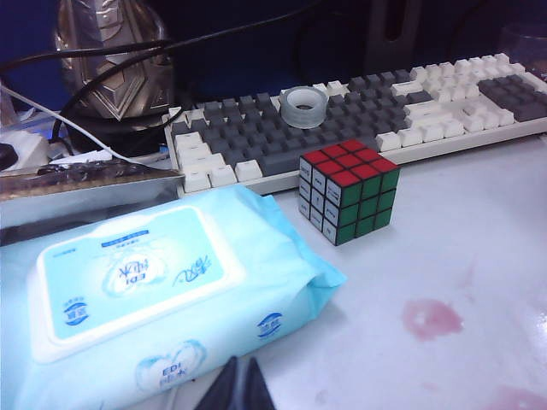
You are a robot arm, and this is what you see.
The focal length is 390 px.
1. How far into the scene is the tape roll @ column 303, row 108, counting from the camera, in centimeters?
Its depth is about 41.1 centimeters.
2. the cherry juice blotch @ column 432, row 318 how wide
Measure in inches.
About 1.4 inches, judging by the image.
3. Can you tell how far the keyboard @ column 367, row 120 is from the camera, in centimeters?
39.8 centimeters from the camera.
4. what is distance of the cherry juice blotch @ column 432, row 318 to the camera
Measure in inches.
It's 10.0 inches away.
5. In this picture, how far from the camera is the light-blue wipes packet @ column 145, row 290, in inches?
8.1 inches from the camera.
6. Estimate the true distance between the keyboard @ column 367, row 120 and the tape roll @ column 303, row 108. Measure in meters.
0.068 meters
